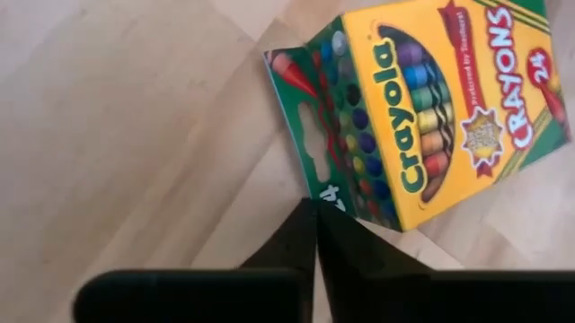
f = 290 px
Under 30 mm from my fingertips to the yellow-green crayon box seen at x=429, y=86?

Nope.

